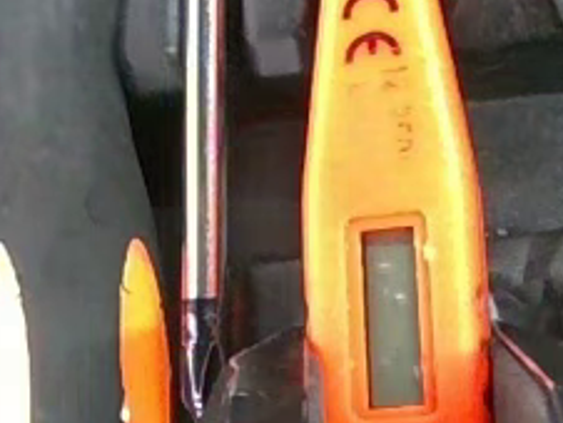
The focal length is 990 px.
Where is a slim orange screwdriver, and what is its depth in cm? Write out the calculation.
Position in the image: (394, 257)
Edges: (304, 275), (483, 266)
Size in the image = sqrt((483 - 304)**2 + (275 - 266)**2) = 179 px
True size ~ 1.7 cm
Depth = focal length * true size / size in the image = 990 * 1.7 / 179 = 9.4 cm
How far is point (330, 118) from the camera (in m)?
0.098
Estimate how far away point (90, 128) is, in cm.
11.3
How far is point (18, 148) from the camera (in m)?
0.113
